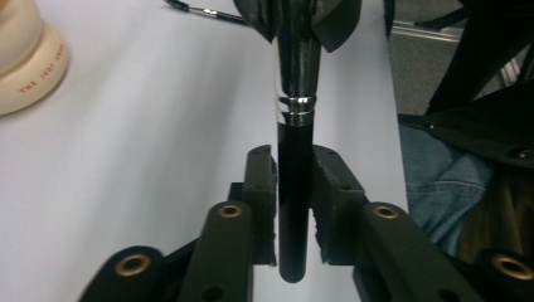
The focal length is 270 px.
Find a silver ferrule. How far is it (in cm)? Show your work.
Position in the image: (295, 107)
Endpoints: (278, 111), (314, 111)
Size in the image = 314 - 278 = 36 px
True size ~ 1.1 cm
Distance from the camera = focal length * true size / size in the image = 270 * 1.1 / 36 = 8.2 cm
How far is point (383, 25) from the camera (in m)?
0.285
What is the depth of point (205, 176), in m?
0.202
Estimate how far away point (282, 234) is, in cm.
10.7
